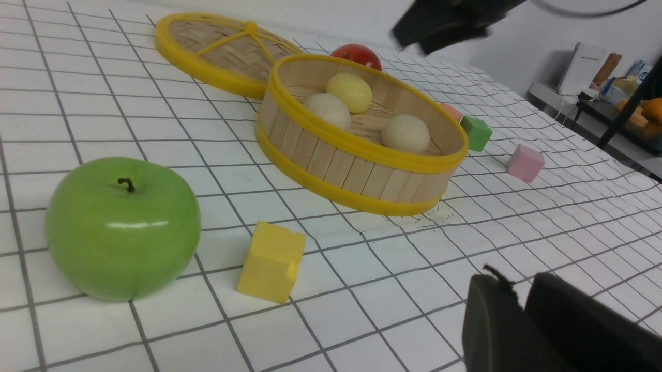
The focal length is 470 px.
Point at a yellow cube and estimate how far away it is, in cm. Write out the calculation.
Location: (267, 278)
Endpoints: (261, 298), (283, 228)
Size in pixels = √((283 − 261)² + (298 − 228)²) = 73 px
Real size ≈ 4.8 cm
Distance = focal length × real size ÷ size in pixels = 470 × 4.8 ÷ 73 = 30.9 cm
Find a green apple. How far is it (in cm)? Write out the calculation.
Location: (122, 212)
Endpoints: (123, 157), (123, 300)
Size in pixels = 300 − 157 = 143 px
Real size ≈ 7.8 cm
Distance = focal length × real size ÷ size in pixels = 470 × 7.8 ÷ 143 = 25.6 cm
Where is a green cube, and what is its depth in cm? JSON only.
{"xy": [479, 132], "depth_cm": 63.7}
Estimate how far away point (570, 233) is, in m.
0.550
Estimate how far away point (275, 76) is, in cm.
44.3
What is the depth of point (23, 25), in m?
0.481
